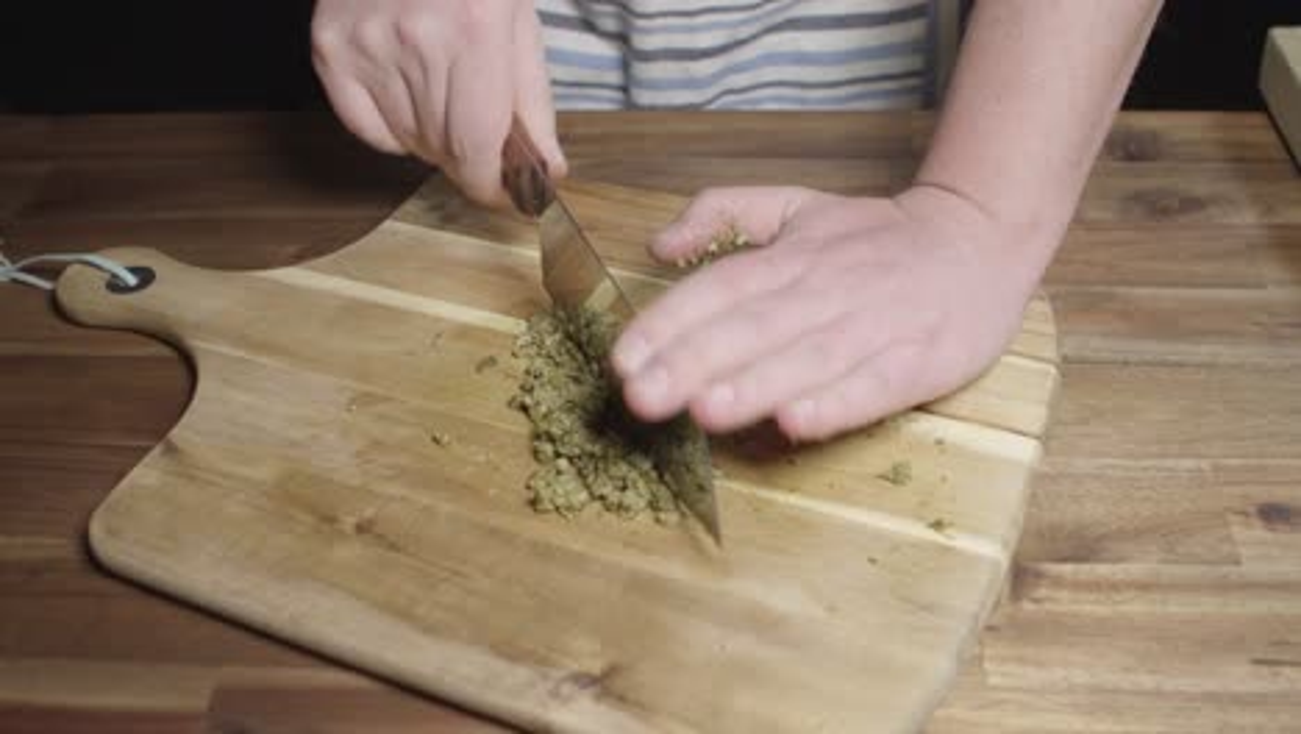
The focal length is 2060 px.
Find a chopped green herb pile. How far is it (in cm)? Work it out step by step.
Location: (587, 423)
Edges: (540, 315), (629, 515)
Span in the image = √((629 - 540)² + (515 - 315)²) = 219 px
Physical span ≈ 9.2 cm
Depth = focal length × physical span / span in the image = 2060 × 9.2 / 219 = 86.5 cm
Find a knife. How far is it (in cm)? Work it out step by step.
Location: (601, 293)
Edges: (507, 137), (718, 543)
Span in the image = √((718 - 507)² + (543 - 137)²) = 458 px
Physical span ≈ 20.6 cm
Depth = focal length × physical span / span in the image = 2060 × 20.6 / 458 = 92.7 cm
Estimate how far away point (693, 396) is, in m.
0.807
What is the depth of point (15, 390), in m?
0.971
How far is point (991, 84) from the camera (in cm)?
90.8
